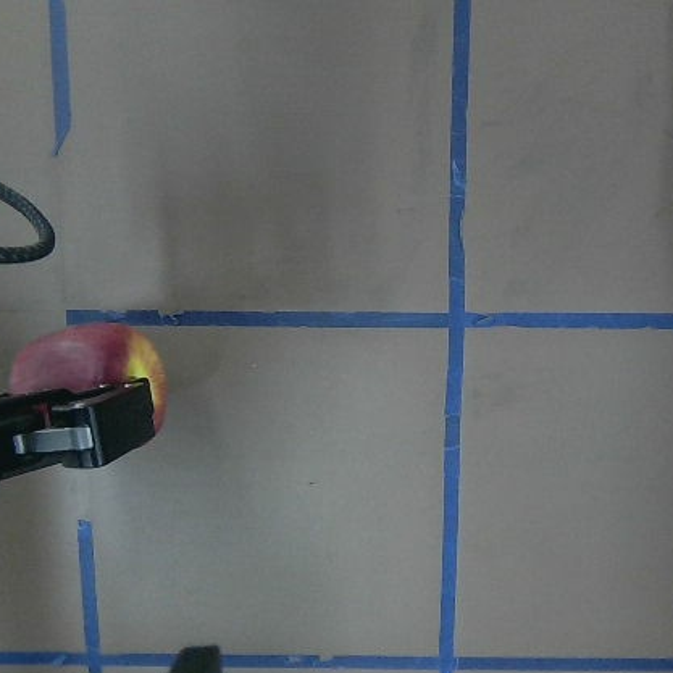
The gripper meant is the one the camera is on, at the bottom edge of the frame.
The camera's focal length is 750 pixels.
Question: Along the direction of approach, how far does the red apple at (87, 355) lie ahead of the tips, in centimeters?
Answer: 25.8 centimeters

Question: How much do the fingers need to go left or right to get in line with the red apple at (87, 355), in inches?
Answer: 7.0 inches left

